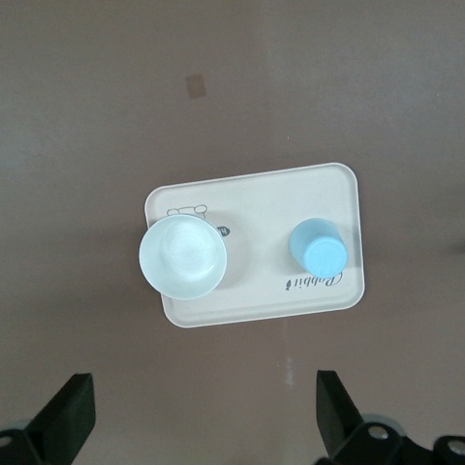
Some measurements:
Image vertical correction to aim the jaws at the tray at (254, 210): up
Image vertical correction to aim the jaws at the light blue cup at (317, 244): up
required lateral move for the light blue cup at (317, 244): right
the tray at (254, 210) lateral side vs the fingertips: right
